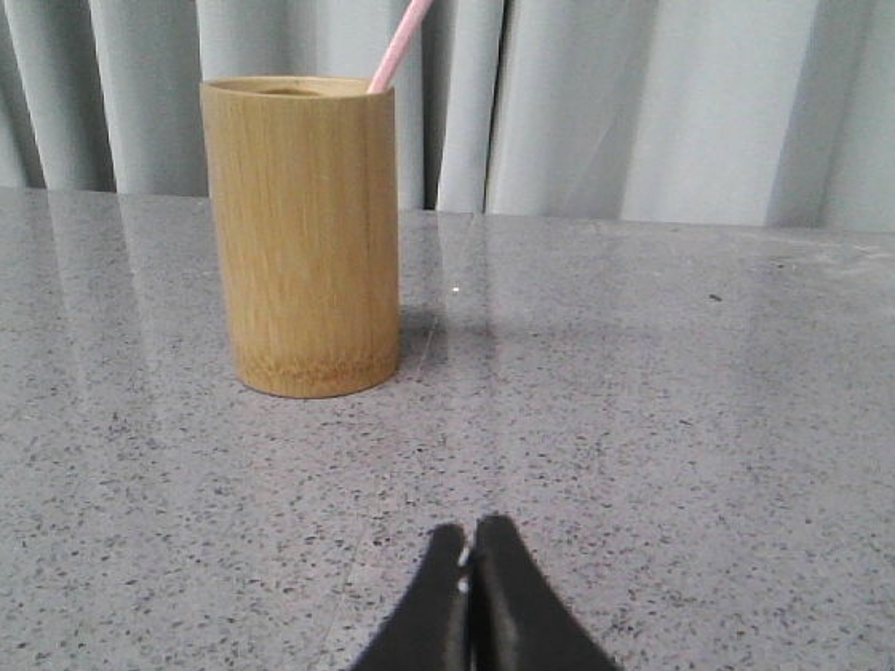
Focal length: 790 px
From the wrist camera view, is the bamboo holder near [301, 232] on the gripper's left side?
yes
In the tool frame, what's the up-or-down component of the offset to the chopstick from the tool axis?
0.081 m up
How far ahead, along the approach direction, is the bamboo holder from the gripper fingers?
0.217 m
How should I move, left or right, to get my gripper in line with the chopstick?
left
